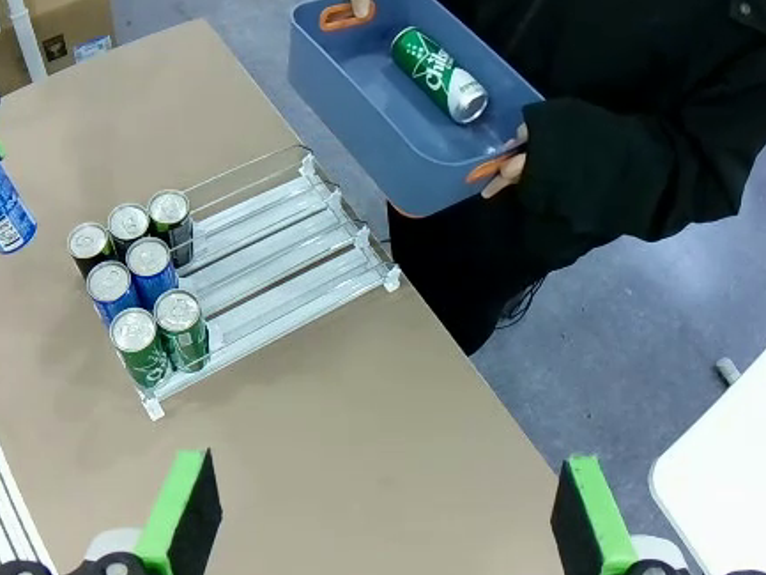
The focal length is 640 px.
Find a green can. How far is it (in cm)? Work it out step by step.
Location: (439, 73)
Edges: (423, 91), (454, 59)
Size in pixels = sqrt((454 - 423)**2 + (91 - 59)**2) = 45 px
Real size ~ 5.3 cm
Distance from the camera = focal length * real size / size in pixels = 640 * 5.3 / 45 = 75.4 cm
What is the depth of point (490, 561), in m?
0.724
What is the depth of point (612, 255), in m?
2.091
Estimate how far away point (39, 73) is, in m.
1.903
